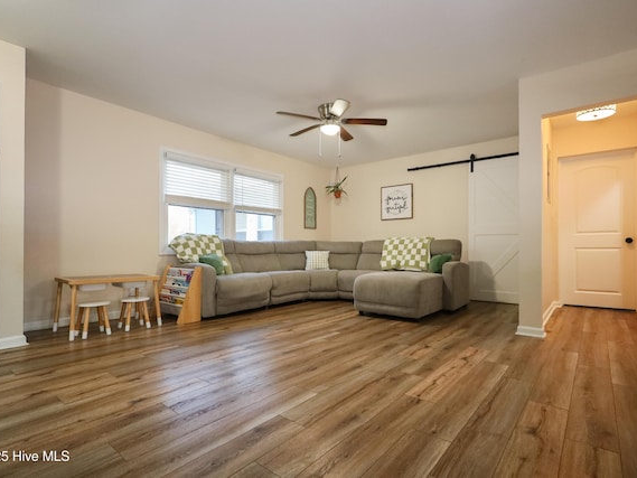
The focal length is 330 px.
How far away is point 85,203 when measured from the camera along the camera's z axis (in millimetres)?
3497

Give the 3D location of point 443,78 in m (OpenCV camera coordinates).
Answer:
(1.16, -1.48, 3.01)

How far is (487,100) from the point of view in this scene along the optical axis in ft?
11.3

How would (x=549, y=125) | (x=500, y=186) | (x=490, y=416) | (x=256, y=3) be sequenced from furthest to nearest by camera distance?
1. (x=500, y=186)
2. (x=549, y=125)
3. (x=256, y=3)
4. (x=490, y=416)

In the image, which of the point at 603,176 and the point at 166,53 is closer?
the point at 166,53

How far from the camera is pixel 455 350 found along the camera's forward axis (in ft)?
8.12

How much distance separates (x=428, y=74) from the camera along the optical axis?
9.62 ft

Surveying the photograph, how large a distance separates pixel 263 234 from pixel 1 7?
390 cm

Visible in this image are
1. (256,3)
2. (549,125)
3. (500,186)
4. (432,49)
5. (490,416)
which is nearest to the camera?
(490,416)

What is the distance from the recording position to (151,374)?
6.65 ft

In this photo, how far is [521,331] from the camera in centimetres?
294

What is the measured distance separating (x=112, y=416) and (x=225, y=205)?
362cm

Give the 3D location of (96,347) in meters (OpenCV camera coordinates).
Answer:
(-1.71, 0.84, 2.58)

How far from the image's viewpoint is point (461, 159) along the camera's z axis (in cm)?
510

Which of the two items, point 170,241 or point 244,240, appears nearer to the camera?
point 170,241

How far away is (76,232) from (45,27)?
1853mm

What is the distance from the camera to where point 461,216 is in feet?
16.8

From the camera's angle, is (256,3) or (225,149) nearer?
(256,3)

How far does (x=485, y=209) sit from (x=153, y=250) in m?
4.60

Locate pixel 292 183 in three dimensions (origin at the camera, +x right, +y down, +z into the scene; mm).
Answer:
(-457, -1005, 5907)

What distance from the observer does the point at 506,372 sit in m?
2.05

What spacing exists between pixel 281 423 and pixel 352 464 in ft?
1.28

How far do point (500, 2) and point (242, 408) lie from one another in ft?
9.12
